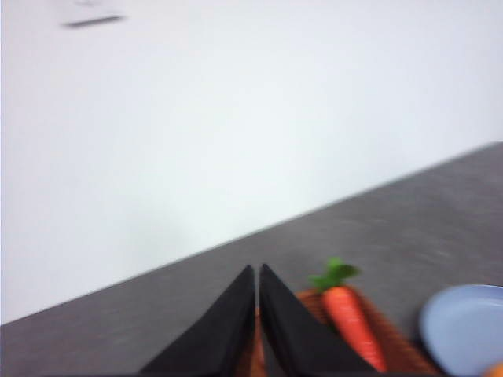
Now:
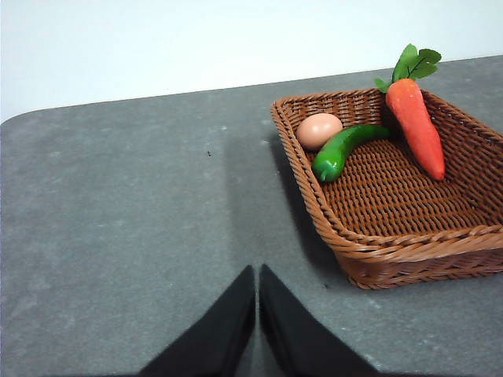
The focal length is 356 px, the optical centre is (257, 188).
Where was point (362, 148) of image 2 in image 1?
hidden
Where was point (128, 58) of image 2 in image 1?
[77, 264]
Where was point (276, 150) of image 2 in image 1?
hidden
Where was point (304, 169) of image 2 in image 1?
out of view
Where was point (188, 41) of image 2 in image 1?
[134, 235]
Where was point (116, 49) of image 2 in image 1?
[65, 259]
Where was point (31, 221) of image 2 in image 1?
out of view
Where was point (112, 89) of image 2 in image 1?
[64, 292]
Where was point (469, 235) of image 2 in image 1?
out of view
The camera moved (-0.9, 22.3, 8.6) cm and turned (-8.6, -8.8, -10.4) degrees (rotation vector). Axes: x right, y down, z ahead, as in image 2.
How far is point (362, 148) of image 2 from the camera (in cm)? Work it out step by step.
In image 1: hidden, so can't triangulate
Depth ~ 43.4 cm
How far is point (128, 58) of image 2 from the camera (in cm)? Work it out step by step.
In image 1: (77, 264)
Lens distortion: small
With the camera's turn undone = (77, 264) rotated by (8.6, 8.8, 10.4) degrees = (138, 180)
Shift in y = 180 - 58 = 122 px
Pixels from centre = 180 - 188 = -8 px
Depth = (focal length * move down - pixels from centre * move ahead) / shift = (356 * 22.3 - (-8) * 8.6) / 122 = (7938.8 - (-68.8)) / 122 = 8007.6 / 122 = 65.6 cm
